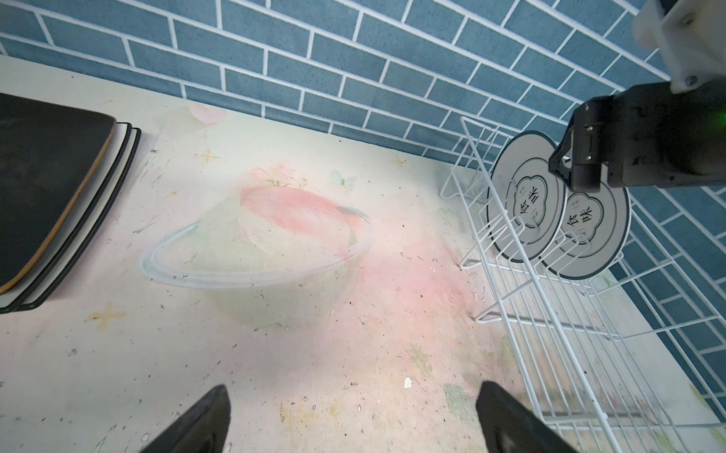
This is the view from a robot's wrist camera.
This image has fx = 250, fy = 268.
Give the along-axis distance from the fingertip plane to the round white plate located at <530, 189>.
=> About 31 cm.
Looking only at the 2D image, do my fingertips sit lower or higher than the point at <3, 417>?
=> Higher.
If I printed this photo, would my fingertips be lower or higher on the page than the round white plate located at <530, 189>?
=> Lower.
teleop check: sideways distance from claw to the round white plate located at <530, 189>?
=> 27 cm to the right.
